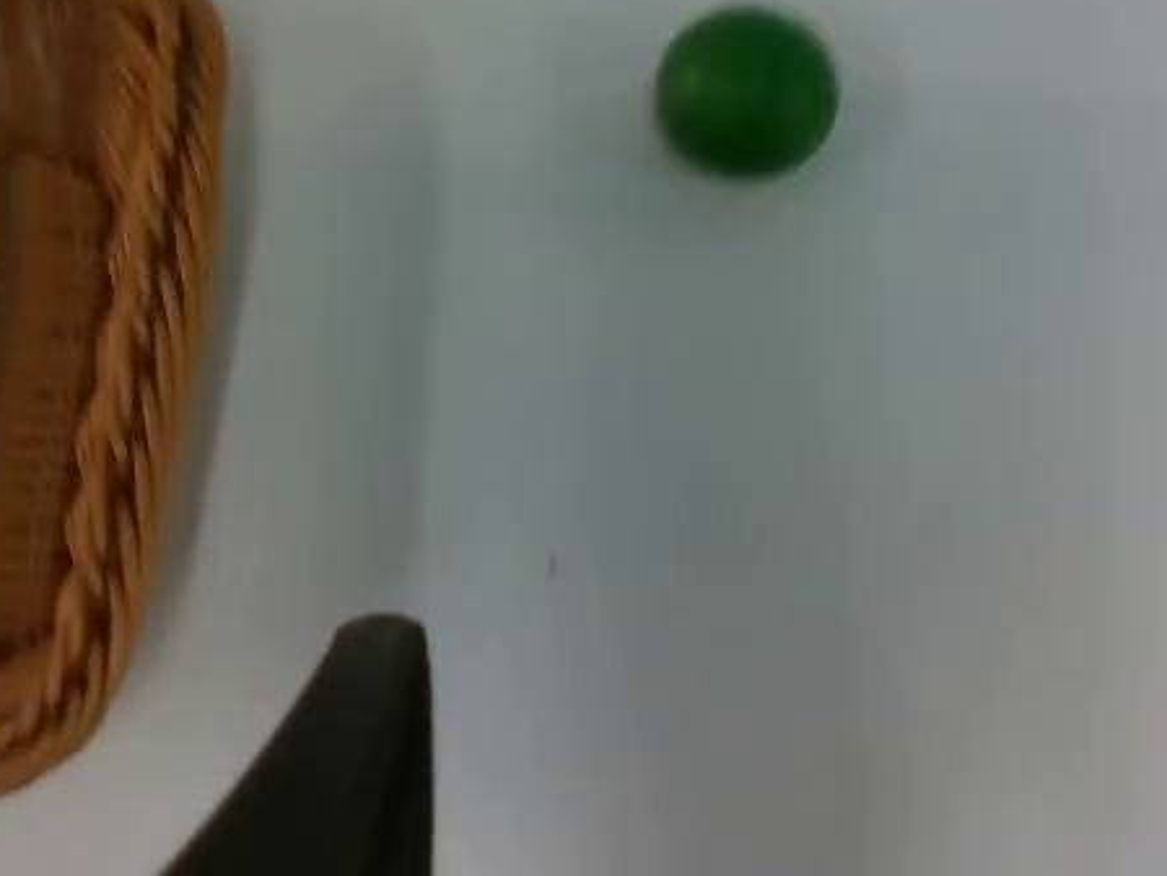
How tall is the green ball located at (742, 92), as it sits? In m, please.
0.035 m
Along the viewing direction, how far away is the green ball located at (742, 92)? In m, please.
0.377 m
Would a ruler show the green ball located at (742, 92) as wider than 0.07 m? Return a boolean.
false
